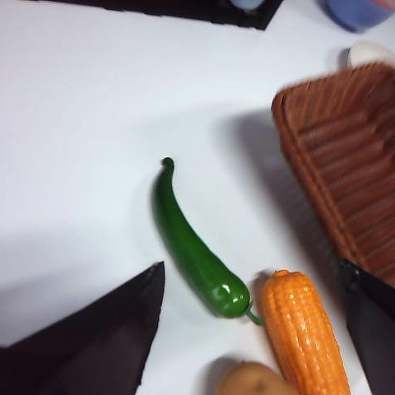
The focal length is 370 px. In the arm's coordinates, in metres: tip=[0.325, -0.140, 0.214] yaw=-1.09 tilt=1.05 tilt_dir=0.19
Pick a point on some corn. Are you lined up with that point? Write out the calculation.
Corn: pixel (303, 332)
Spot straight below the gripper: (134, 374)
Offset right in the image ≈ 0.116 m
Offset up in the image ≈ 0.031 m
Image right, in the arm's axes = (cos(yaw), sin(yaw)) = (cos(-1.09), sin(-1.09)) = (0.462, -0.887)
Image up, in the arm's axes = (-sin(yaw), cos(yaw)) = (0.887, 0.462)
Move = offset right · image right + offset up · image up = 0.116 · (0.462, -0.887) + 0.031 · (0.887, 0.462) = (0.081, -0.089) m
Goal = tip + move = (0.325, -0.140) + (0.081, -0.089) = (0.406, -0.229) m
Distance to move = √(0.081² + (-0.089)²) = 0.120 m
Lined up (within 0.02 m)? 0.120 ≥ 0.02, so no
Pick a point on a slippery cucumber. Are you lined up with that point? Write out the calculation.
Slippery cucumber: pixel (193, 246)
Spot straight below the gripper: (134, 374)
Offset right in the image ≈ 0.025 m
Offset up in the image ≈ 0.095 m
Image right, in the arm's axes = (cos(yaw), sin(yaw)) = (cos(-1.09), sin(-1.09)) = (0.462, -0.887)
Image up, in the arm's axes = (-sin(yaw), cos(yaw)) = (0.887, 0.462)
Move = offset right · image right + offset up · image up = 0.025 · (0.462, -0.887) + 0.095 · (0.887, 0.462) = (0.096, 0.022) m
Goal = tip + move = (0.325, -0.140) + (0.096, 0.022) = (0.421, -0.118) m
Distance to move = √(0.096² + 0.022²) = 0.098 m
Lined up (within 0.02 m)? 0.098 ≥ 0.02, so no
